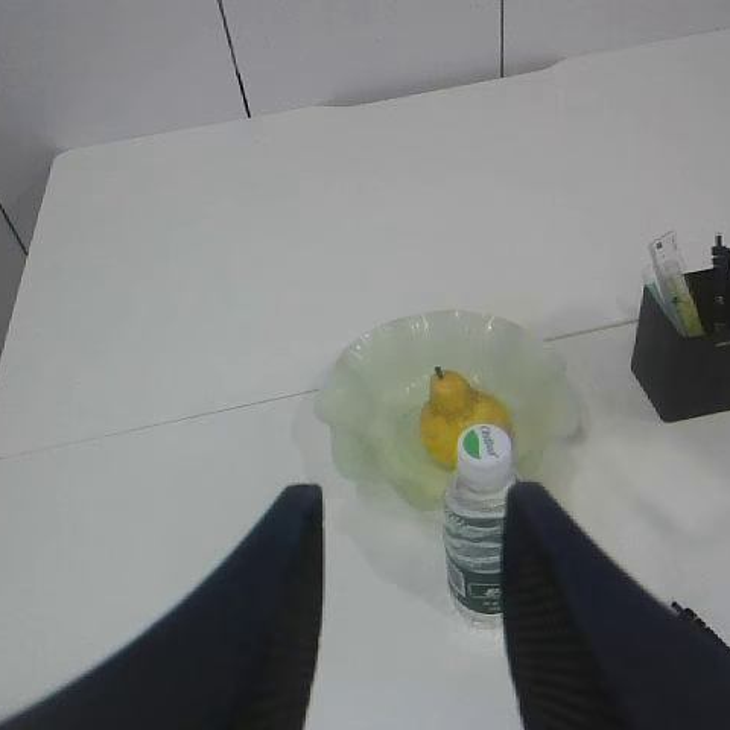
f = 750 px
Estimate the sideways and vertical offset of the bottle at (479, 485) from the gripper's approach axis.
Right 43 millimetres, down 159 millimetres.
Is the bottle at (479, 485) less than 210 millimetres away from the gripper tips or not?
No.
